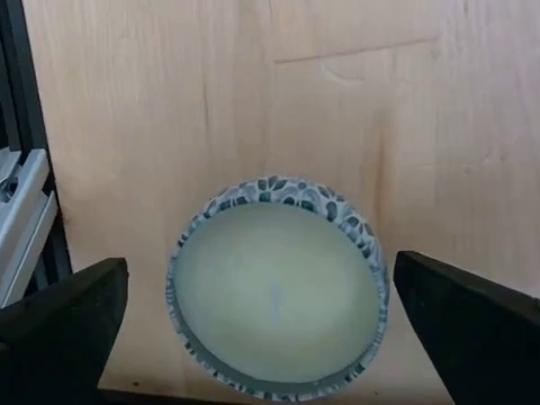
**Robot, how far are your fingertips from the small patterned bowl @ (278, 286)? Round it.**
About 1 cm.

